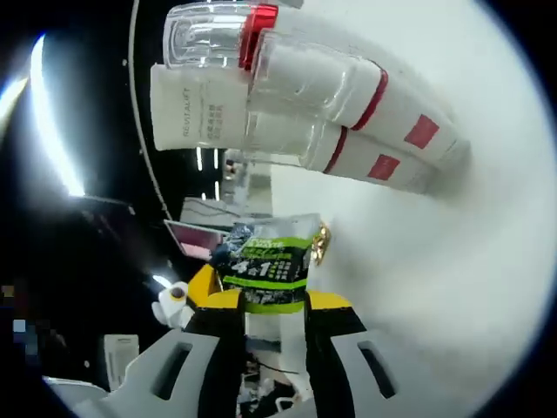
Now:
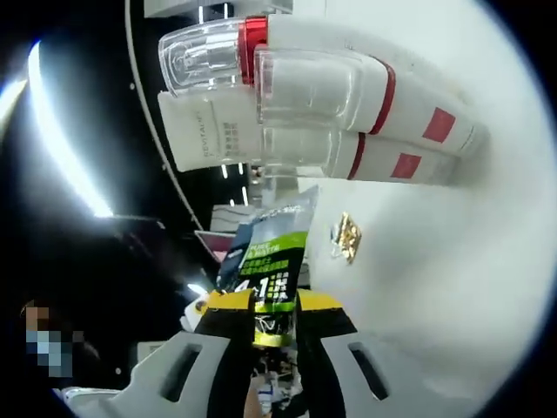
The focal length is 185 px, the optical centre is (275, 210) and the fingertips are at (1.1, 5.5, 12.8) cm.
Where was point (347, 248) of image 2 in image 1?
[316, 249]
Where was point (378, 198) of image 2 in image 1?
[352, 199]
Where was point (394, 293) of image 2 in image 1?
[363, 297]
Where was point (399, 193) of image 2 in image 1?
[373, 196]
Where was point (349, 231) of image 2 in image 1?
[318, 232]
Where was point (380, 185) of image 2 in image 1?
[356, 186]
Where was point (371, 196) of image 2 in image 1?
[345, 196]
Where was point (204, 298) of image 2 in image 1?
[170, 291]
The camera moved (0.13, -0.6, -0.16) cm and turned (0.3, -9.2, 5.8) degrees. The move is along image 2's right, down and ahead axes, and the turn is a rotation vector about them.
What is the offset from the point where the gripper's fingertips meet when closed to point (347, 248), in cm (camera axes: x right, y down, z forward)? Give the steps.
Match in image 1: (316, 249)
Lens distortion: small
Corrected for the turn = (316, 249) rotated by (-0.3, 9.2, -5.8) degrees = (353, 246)
Shift in x = 353 − 347 = 6 px, too small to triangulate
Depth by eye ≈ 26.7 cm
Right of the camera ≈ 11.2 cm
Down from the camera ≈ 5.9 cm
From the fingertips = (right, down, depth) − fingertips = (11.2, 5.9, 26.7) − (1.1, 5.5, 12.8) = (10.1, 0.4, 13.9) cm
If I closed now, would that point be between the fingertips? no
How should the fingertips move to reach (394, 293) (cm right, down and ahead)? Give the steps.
Match in image 1: (363, 297)
Lens distortion: too large to triangulate
Depth by eye ≈ 14.1 cm
Right of the camera ≈ 11.8 cm
Down from the camera ≈ 8.2 cm
From the fingertips = (right, down, depth) − fingertips = (11.8, 8.2, 14.1) − (1.1, 5.5, 12.8) = (10.7, 2.7, 1.3) cm
If I closed now, would that point be between the fingertips? no
